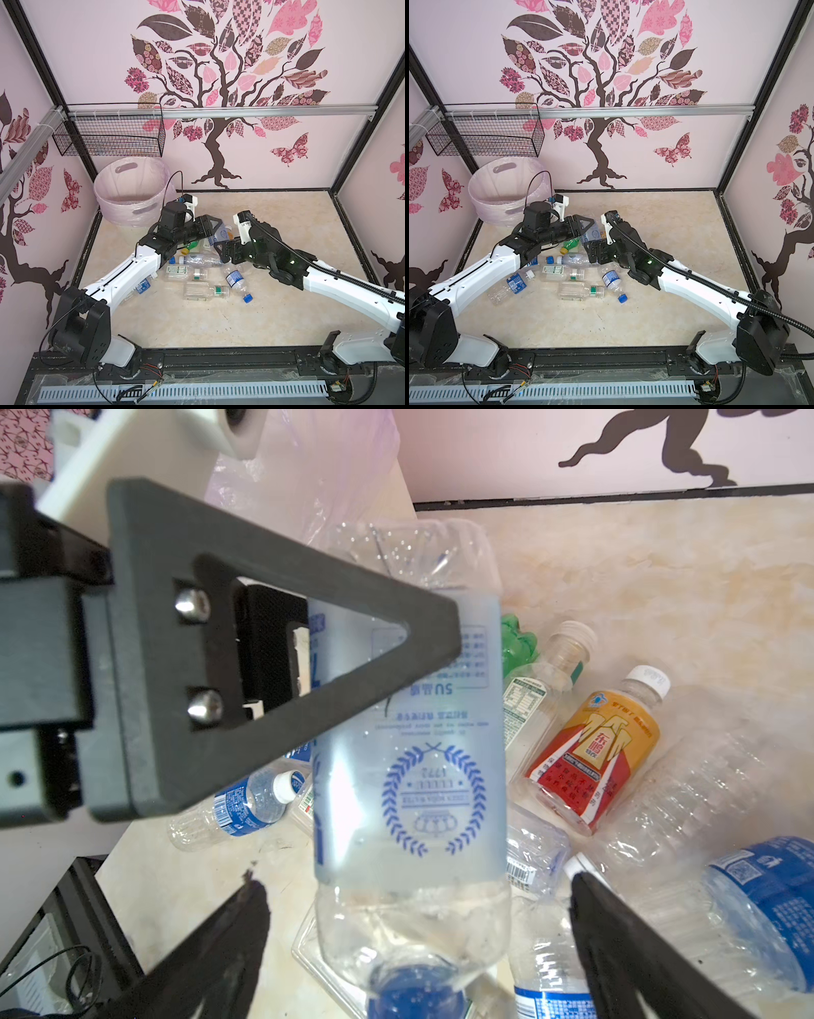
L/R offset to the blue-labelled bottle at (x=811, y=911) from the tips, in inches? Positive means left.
-7.8

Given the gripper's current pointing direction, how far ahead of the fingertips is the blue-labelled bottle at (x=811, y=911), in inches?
1.7

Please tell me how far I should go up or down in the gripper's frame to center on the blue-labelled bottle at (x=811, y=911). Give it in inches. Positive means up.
-3.1

